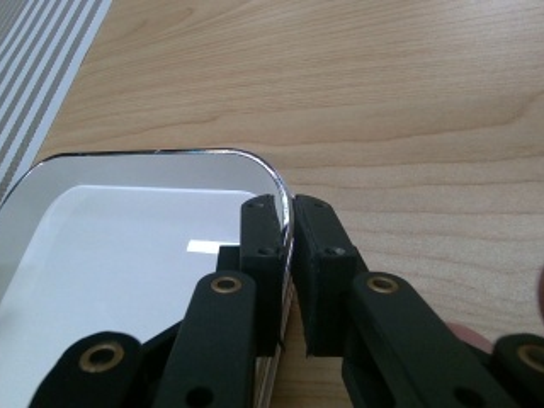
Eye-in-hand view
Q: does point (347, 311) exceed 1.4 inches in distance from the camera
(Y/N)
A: Y
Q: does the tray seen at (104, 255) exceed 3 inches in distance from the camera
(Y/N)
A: Y
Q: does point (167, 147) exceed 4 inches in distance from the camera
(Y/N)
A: Y
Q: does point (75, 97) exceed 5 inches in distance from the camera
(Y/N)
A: Y
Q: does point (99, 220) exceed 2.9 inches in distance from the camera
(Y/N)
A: Y
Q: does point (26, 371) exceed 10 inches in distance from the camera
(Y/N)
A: N
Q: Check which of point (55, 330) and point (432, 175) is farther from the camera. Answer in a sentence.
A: The farther one is point (55, 330).
